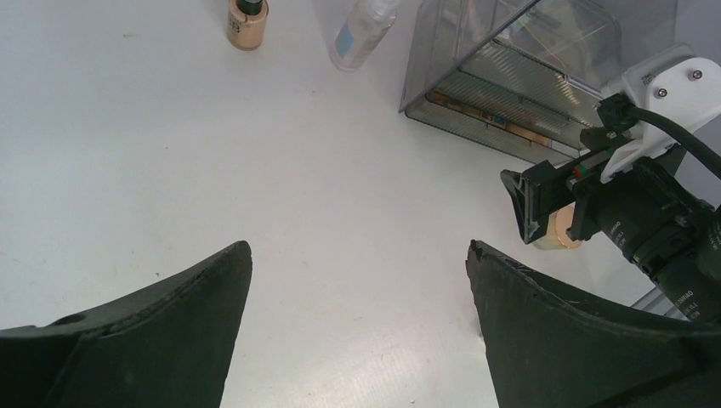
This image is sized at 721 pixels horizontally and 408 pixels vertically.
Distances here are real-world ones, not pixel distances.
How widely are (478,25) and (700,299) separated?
266mm

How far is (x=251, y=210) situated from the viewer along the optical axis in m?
0.37

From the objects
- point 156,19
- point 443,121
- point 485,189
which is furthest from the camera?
point 485,189

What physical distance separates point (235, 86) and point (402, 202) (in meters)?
0.22

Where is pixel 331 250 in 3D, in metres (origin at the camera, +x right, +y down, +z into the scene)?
(-0.033, 0.048, 0.391)

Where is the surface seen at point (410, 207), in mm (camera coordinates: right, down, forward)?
(57, 3, 435)

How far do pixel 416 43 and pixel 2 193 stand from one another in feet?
1.44

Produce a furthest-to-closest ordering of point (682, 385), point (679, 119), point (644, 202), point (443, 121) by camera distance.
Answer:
point (443, 121)
point (644, 202)
point (679, 119)
point (682, 385)

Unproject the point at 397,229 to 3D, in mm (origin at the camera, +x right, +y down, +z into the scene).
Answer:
(41, 27, 425)

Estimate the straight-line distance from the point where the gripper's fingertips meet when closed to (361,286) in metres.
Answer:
0.26

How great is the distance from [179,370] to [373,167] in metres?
0.35

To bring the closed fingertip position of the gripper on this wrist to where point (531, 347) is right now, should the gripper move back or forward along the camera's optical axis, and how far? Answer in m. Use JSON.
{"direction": "back", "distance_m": 0.057}

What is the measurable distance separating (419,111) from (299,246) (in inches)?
8.09

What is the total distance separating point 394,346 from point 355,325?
5.3 centimetres

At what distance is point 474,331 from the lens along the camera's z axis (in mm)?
445

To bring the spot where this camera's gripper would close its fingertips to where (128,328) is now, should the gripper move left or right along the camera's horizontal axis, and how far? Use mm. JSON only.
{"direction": "left", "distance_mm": 44}

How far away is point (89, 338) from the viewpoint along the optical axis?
0.200 feet

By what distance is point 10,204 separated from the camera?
294 millimetres

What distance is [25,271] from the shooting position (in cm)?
29.2

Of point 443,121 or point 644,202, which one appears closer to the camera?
point 644,202

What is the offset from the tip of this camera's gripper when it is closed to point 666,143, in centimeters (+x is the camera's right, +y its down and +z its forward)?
(18.0, -5.4, 6.3)

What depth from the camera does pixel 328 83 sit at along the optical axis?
0.42 m

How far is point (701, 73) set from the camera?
19.7 centimetres

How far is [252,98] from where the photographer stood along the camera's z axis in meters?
0.38

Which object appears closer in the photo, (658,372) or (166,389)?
(658,372)

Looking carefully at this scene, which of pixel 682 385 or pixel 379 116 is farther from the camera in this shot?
pixel 379 116

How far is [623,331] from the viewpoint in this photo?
0.197 ft
